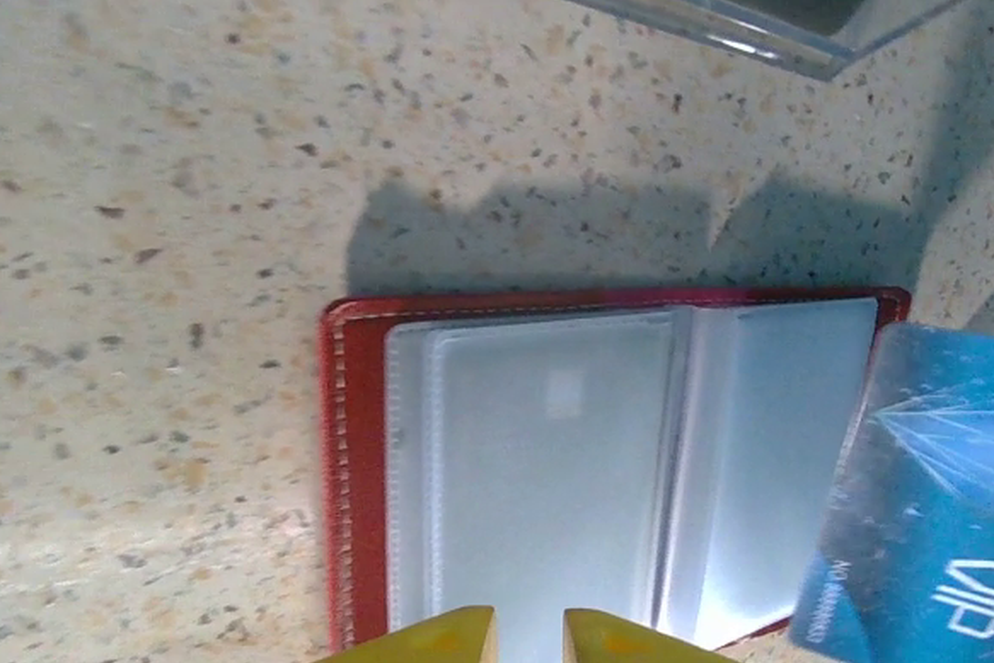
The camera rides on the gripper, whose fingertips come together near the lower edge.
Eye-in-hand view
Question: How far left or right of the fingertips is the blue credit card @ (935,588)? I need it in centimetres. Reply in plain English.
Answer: Roughly 8.6 centimetres to the right.

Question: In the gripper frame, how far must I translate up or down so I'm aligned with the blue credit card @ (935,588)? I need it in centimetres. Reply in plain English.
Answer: Move the gripper 2.6 centimetres down.

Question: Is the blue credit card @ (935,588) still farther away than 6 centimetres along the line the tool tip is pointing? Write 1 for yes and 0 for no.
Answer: 0

